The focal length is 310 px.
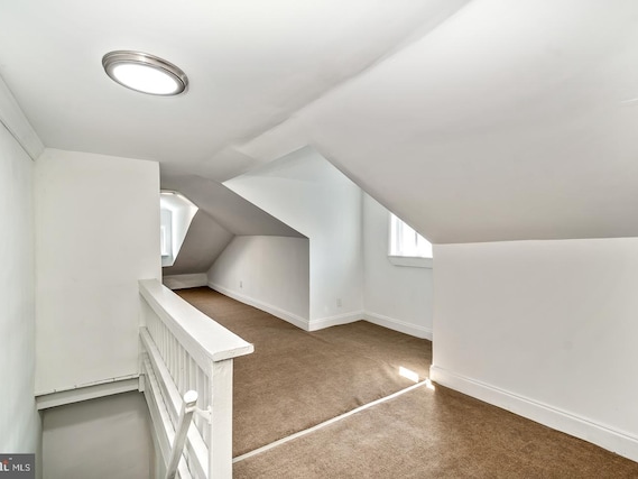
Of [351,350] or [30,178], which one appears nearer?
[30,178]

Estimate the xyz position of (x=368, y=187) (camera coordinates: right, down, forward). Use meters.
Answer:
(0.35, -0.37, 2.26)

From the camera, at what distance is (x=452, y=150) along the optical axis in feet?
5.24

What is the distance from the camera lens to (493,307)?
86.7 inches

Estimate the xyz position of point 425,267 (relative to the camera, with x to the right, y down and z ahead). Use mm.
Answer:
(1234, 324, 3658)

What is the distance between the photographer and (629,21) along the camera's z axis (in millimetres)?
903

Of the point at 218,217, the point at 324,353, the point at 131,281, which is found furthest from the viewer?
the point at 218,217

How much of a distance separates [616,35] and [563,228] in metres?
1.12

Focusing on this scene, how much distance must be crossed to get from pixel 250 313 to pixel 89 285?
8.75ft

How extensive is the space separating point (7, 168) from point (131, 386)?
1.92 m

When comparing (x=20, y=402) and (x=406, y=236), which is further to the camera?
(x=406, y=236)

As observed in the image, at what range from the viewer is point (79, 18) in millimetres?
979

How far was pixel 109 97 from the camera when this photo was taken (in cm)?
155

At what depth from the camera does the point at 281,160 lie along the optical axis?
3385 mm

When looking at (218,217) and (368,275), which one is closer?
(368,275)

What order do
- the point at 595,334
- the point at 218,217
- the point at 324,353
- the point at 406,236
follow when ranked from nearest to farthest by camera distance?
1. the point at 595,334
2. the point at 324,353
3. the point at 406,236
4. the point at 218,217

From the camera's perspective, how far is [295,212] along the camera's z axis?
12.7 feet

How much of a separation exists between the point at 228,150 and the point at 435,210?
1.60 m

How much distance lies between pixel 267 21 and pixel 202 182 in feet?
9.63

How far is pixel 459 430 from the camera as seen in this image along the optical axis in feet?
6.23

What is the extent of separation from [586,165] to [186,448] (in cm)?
218

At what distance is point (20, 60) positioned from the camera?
1210mm

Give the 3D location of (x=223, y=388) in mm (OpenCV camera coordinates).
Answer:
(-322, 504, 1061)
